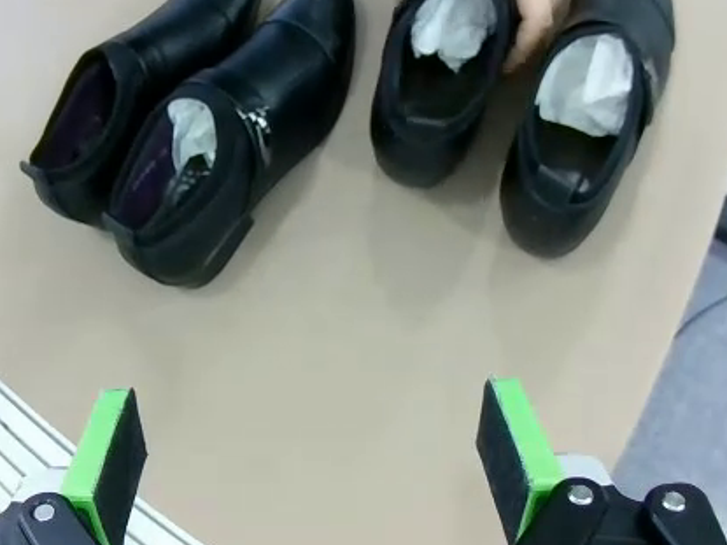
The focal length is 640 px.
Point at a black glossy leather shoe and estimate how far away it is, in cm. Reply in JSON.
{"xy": [244, 120], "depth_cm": 40.7}
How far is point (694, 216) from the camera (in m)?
0.385
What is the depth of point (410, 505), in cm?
38.3
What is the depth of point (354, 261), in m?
0.445
